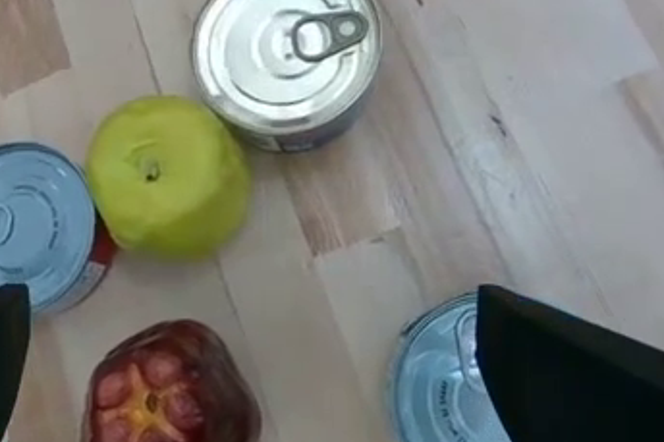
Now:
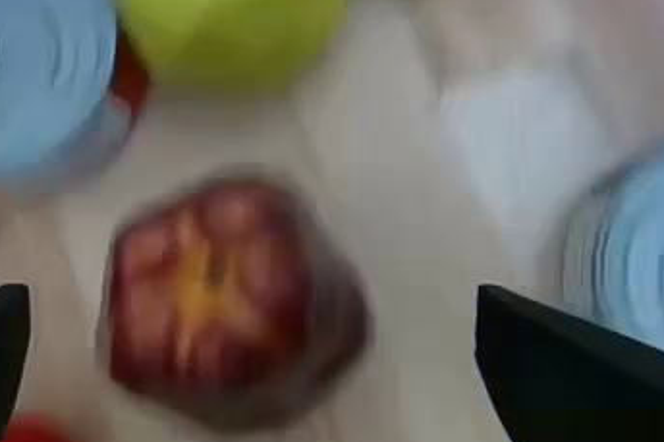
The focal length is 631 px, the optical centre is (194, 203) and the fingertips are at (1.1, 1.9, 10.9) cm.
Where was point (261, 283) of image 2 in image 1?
[178, 411]
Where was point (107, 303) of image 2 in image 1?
[87, 417]
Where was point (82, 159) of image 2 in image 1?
[71, 298]
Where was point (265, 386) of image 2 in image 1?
out of view
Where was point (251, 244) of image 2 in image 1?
[172, 388]
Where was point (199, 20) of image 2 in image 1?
[146, 233]
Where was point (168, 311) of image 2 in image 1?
[124, 427]
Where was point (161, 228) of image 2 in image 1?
[120, 375]
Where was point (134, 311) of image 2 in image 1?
[103, 426]
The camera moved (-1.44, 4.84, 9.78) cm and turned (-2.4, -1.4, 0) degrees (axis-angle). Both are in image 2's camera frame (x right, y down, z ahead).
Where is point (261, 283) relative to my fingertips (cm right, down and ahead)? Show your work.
In image 1: (178, 411)
Lens distortion: small
Corrected for the turn = (178, 411) rotated by (2.4, 1.4, 0) degrees = (194, 382)
Shift in y = 382 − 283 = 99 px
Pixels from centre = 382 − 203 = 179 px
Depth = (focal length × move down − pixels from centre × move ahead) / shift = (631 × 4.84 − 179 × 9.78) / 99 = (3054.04 − 1750.62) / 99 = 1303.42 / 99 = 13.2 cm
Right of the camera = (x − centre x) × depth / focal length = (261 − 194) × 13.2 / 631 = 1.4 cm
Down from the camera = (y − centre y) × depth / focal length = (283 − 203) × 13.2 / 631 = 1.7 cm
Offset = (right, down, depth) − fingertips = (1.4, 1.7, 13.2) − (1.1, 1.9, 10.9) = (0.3, -0.2, 2.3) cm
Between the fingers? no
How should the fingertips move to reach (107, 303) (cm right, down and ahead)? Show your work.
In image 1: (87, 417)
Lens distortion: small
Corrected for the turn = (87, 417) rotated by (2.4, 1.4, 0) degrees = (104, 387)
Shift in y = 387 − 303 = 84 px
Pixels from centre = 387 − 203 = 184 px
Depth = (focal length × move down − pixels from centre × move ahead) / shift = (631 × 4.84 − 184 × 9.78) / 84 = (3054.04 − 1799.52) / 84 = 1254.52 / 84 = 14.9 cm
Right of the camera = (x − centre x) × depth / focal length = (107 − 194) × 14.9 / 631 = -2.1 cm
Down from the camera = (y − centre y) × depth / focal length = (303 − 203) × 14.9 / 631 = 2.4 cm
Offset = (right, down, depth) − fingertips = (-2.1, 2.4, 14.9) − (1.1, 1.9, 10.9) = (-3.2, 0.5, 4.0) cm
Between the fingers? no
